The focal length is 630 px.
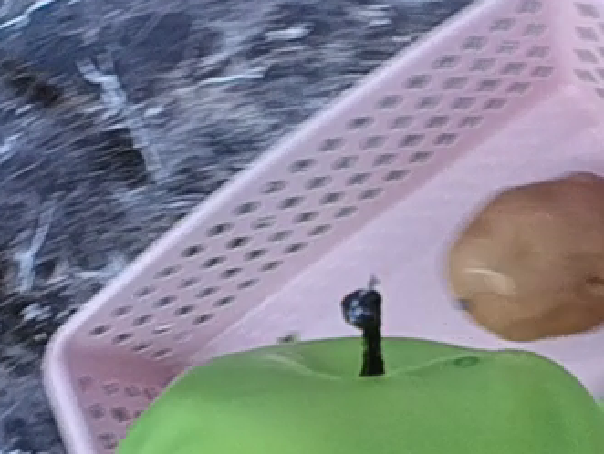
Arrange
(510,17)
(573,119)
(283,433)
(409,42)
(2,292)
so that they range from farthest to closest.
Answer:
1. (2,292)
2. (409,42)
3. (573,119)
4. (510,17)
5. (283,433)

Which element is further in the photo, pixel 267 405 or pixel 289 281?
pixel 289 281

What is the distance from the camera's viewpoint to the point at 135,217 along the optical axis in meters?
0.39

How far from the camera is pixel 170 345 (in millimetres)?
311

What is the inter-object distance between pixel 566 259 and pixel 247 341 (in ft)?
0.56

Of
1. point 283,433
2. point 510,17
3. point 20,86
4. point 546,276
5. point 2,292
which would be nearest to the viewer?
point 283,433

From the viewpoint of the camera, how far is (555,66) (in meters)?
0.28

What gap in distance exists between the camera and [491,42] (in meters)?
0.25

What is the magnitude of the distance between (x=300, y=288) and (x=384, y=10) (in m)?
0.18

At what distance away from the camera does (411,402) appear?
6.9 centimetres

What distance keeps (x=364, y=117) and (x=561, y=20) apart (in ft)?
0.33

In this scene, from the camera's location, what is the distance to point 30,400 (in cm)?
37.8

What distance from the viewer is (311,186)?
275 mm

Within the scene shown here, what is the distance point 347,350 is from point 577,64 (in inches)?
9.50

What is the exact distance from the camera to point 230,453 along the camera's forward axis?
0.07m

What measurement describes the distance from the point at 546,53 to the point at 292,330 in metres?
0.18

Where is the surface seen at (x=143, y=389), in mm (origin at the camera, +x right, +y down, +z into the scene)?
(-81, 80, 301)

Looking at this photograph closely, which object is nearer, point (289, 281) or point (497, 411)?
point (497, 411)

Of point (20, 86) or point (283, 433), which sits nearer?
point (283, 433)

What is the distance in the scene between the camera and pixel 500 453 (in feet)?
0.21

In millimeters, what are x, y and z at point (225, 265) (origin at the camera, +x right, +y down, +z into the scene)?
(-35, 17, 287)

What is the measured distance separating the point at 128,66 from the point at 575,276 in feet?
1.16

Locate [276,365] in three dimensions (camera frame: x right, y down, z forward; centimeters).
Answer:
(-0.4, 1.8, 8.2)
